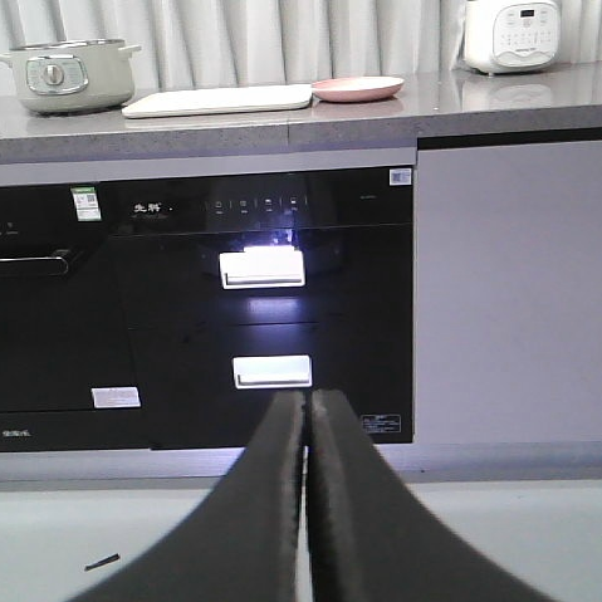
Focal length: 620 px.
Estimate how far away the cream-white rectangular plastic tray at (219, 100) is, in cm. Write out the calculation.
Physical size ≈ 37.9 cm
Endpoints: (127, 106), (311, 95)
Size in pixels = √((311 - 127)² + (106 - 95)²) = 184 px
Distance = focal length · physical size / size in pixels = 620 · 37.9 / 184 = 127.7 cm
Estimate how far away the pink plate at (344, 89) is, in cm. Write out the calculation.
Physical size ≈ 17.3 cm
Endpoints: (312, 89), (399, 89)
Size in pixels = 399 - 312 = 87 px
Distance = focal length · physical size / size in pixels = 620 · 17.3 / 87 = 123.3 cm
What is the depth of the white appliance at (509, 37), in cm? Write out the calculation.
Physical size ≈ 21.1 cm
Endpoints: (465, 37), (559, 37)
Size in pixels = 559 - 465 = 94 px
Distance = focal length · physical size / size in pixels = 620 · 21.1 / 94 = 139.2 cm
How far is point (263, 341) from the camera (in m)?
1.28
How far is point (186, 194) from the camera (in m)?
1.16
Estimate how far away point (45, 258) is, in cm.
119.6
